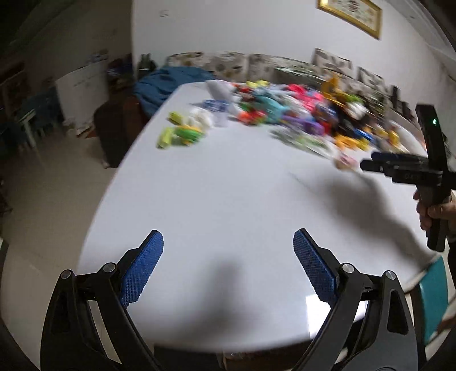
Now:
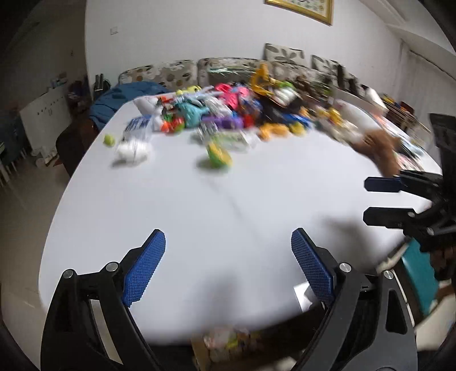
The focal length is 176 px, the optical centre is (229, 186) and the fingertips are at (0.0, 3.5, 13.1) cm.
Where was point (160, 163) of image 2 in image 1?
[239, 152]
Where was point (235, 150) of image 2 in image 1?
[318, 154]
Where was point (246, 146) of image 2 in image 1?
[328, 152]
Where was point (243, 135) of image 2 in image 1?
[324, 141]
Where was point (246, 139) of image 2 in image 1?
[328, 146]
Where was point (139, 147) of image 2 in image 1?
[215, 131]
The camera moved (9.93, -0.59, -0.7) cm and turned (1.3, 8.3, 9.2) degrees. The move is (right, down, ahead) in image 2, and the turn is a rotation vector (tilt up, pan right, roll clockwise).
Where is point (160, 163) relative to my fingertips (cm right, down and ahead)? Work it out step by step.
In image 1: (239, 152)
Lens distortion: too large to triangulate
Estimated depth ~ 28.7 cm
Right of the camera ~ -12.0 cm
Down from the camera ~ -3.9 cm
Offset = (right, down, depth) - fingertips = (-12.0, -3.9, 28.7) - (0.0, 3.5, 13.1) = (-12.0, -7.4, 15.6) cm
Between the fingers? no
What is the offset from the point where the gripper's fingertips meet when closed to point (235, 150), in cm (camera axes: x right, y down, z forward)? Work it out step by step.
In image 1: (318, 154)
Lens distortion: too large to triangulate
Estimated depth ~ 32.1 cm
Right of the camera = (x - centre x) * depth / focal length = (235 - 229) * 32.1 / 176 = 1.1 cm
Down from the camera = (y - centre y) * depth / focal length = (150 - 186) * 32.1 / 176 = -6.6 cm
Offset = (right, down, depth) - fingertips = (1.1, -6.6, 32.1) - (0.0, 3.5, 13.1) = (1.1, -10.1, 19.0) cm
Between the fingers? no
